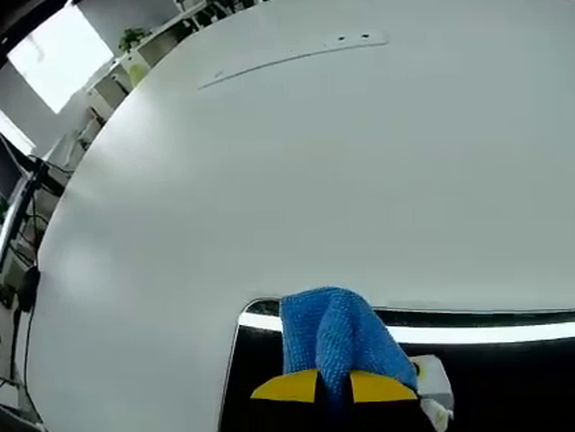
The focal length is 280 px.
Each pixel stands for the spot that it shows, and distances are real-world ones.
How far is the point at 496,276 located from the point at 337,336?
0.309ft

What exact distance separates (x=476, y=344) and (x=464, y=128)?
0.155 meters

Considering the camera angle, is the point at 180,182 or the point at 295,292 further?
the point at 180,182

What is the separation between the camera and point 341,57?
28.6cm

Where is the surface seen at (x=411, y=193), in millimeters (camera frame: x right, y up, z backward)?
(77, 15, -161)

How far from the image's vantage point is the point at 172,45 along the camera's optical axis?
3227mm

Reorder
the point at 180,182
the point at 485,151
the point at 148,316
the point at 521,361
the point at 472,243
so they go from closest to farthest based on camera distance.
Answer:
the point at 521,361
the point at 472,243
the point at 485,151
the point at 148,316
the point at 180,182

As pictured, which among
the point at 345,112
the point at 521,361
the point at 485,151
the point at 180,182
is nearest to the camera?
the point at 521,361

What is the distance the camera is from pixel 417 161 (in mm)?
173

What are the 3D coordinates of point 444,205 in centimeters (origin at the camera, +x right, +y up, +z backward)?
(9.4, 0.8, -14.9)

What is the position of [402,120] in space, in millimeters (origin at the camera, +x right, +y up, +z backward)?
(88, 77, -197)

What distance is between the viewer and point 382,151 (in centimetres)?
18.8

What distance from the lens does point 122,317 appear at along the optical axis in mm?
201

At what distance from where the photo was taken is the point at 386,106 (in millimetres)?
212

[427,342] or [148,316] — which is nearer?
[427,342]

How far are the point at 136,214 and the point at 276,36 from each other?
1.175 ft

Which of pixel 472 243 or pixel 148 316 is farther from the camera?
pixel 148 316

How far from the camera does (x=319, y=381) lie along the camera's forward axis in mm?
86

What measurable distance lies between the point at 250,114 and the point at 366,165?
0.489 ft

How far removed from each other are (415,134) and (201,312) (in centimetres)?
19.9

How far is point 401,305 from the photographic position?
128mm

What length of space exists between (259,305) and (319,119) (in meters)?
0.162

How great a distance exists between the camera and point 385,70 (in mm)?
244
